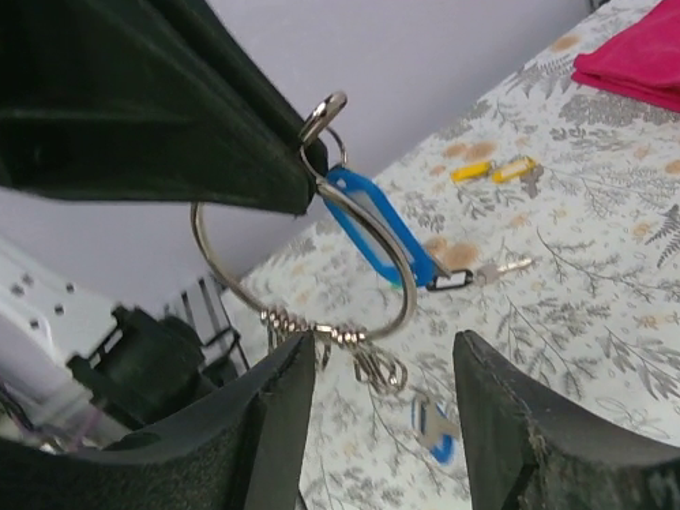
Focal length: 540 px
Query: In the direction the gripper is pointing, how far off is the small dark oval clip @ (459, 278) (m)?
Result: Approximately 0.235 metres.
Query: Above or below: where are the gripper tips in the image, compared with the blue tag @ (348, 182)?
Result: In the image, the gripper tips are below the blue tag @ (348, 182).
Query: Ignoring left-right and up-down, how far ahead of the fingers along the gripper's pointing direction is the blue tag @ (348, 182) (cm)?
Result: Still 3.7 centimetres.
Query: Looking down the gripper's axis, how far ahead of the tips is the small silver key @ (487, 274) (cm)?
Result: About 23.0 centimetres along the axis.
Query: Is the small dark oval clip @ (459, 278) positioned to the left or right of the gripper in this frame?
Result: Right!
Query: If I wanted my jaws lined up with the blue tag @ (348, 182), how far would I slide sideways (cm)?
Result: Roughly 1.1 centimetres left for the blue tag @ (348, 182).
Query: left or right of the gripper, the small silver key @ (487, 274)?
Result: The small silver key @ (487, 274)? right.
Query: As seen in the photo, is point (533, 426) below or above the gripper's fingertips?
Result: In the photo, point (533, 426) is below the gripper's fingertips.
